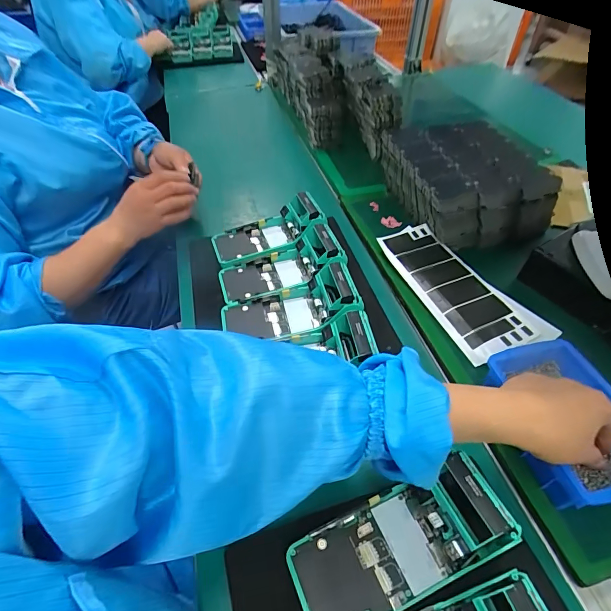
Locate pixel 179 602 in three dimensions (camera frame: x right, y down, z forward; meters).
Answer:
(-0.089, 0.210, 0.265)

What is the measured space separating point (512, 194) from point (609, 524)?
1.385 ft

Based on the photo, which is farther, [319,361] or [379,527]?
[379,527]

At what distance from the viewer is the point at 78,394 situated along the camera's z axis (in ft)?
0.652

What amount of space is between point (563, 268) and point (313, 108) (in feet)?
1.933

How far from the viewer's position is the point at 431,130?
66.8 centimetres

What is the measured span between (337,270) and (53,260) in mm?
437

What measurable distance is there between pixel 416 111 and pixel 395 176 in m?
0.715

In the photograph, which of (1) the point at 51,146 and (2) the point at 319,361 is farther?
(1) the point at 51,146

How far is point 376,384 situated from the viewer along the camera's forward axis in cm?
28.5

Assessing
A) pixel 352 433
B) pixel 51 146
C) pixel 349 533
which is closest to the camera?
pixel 352 433

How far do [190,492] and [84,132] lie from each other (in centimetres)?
65.4

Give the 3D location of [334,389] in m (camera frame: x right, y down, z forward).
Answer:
(0.021, 0.060, 0.266)

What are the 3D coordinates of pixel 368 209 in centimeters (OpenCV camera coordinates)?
(11.5, -17.5, 68.4)

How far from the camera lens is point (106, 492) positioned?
0.594 feet

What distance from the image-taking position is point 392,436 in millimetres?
263

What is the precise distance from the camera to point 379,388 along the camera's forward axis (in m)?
0.280

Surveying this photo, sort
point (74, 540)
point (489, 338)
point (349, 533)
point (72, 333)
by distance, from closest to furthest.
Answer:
point (74, 540), point (72, 333), point (349, 533), point (489, 338)

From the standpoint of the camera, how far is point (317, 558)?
1.007 feet

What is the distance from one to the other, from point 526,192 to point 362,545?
52.2cm

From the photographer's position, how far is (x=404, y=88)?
137.6 centimetres

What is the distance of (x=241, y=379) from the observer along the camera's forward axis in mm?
252

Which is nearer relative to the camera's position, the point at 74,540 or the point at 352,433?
the point at 74,540
